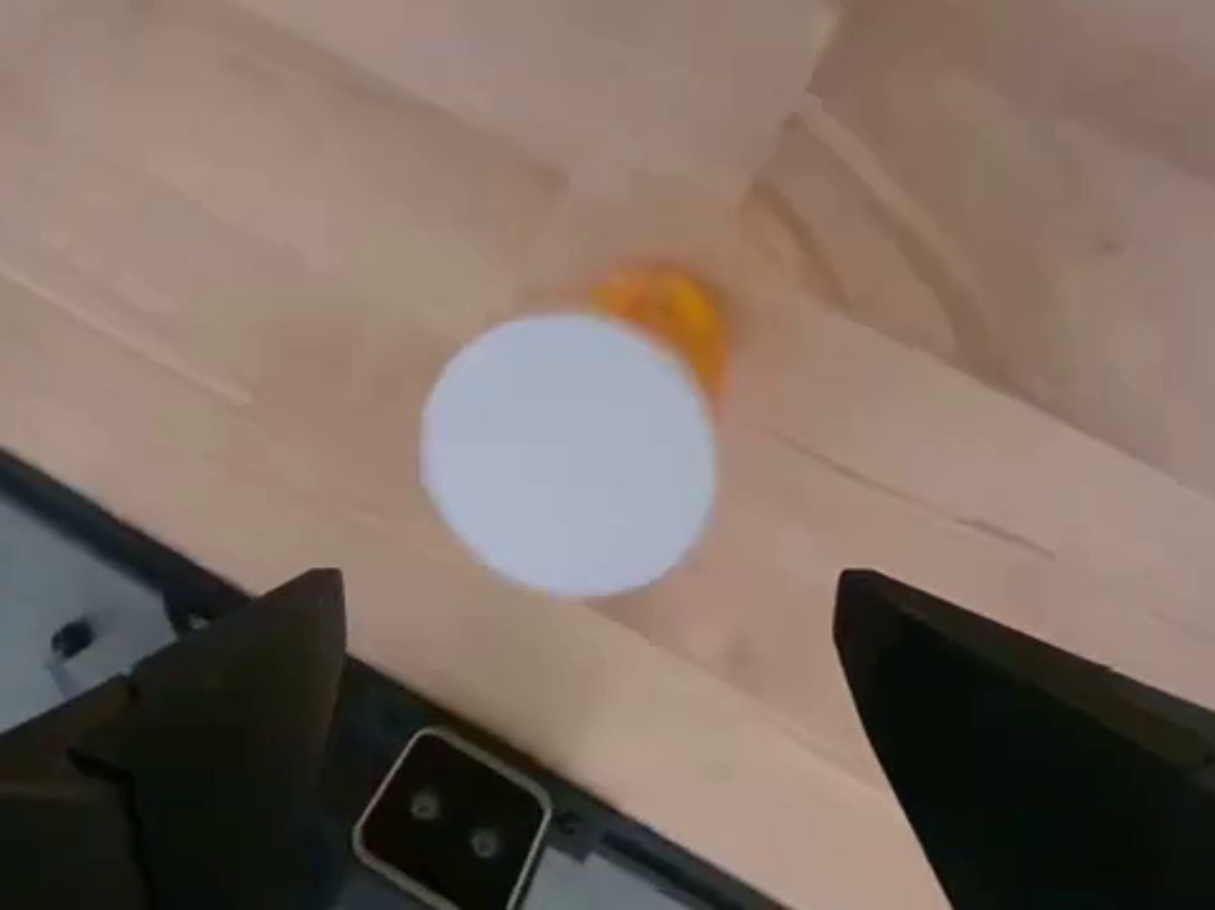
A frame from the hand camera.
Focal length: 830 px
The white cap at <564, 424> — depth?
Approx. 116 mm

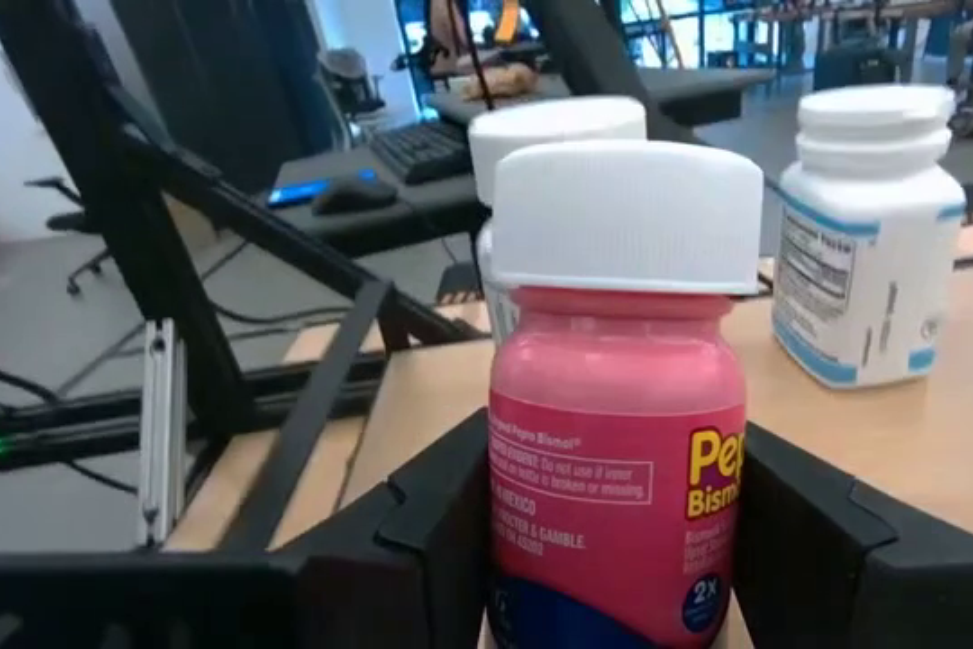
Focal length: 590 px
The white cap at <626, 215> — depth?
Approx. 70 mm

